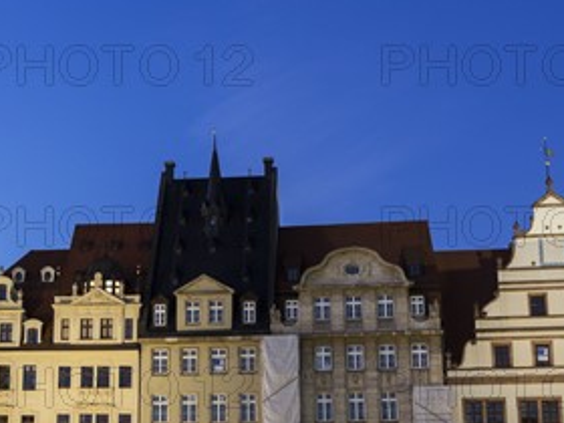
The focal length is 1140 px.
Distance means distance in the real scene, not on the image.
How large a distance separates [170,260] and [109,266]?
369 cm

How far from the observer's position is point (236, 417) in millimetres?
62399

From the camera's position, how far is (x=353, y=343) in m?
62.4

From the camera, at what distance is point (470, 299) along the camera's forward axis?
66.4 m

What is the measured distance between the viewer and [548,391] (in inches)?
2342

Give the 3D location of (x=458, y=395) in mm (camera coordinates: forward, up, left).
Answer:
(60117, -9668, -9197)

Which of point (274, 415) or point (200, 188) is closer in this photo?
point (274, 415)

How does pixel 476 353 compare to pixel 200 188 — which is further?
pixel 200 188

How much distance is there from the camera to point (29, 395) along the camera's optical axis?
6390 centimetres

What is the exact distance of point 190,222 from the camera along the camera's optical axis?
7030cm

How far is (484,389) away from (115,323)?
20.9 meters

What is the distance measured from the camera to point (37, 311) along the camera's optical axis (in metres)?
66.6

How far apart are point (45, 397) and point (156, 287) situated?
30.2 ft

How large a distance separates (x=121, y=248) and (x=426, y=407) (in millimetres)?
22771

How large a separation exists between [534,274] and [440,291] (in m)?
5.31

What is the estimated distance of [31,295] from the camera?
67819 millimetres

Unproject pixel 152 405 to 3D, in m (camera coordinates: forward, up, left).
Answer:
(62.96, -10.91, 7.26)

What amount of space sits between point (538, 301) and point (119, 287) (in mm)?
23544

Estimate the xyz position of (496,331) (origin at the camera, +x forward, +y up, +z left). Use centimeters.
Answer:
(6099, -636, -1127)

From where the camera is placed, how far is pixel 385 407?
60916 millimetres
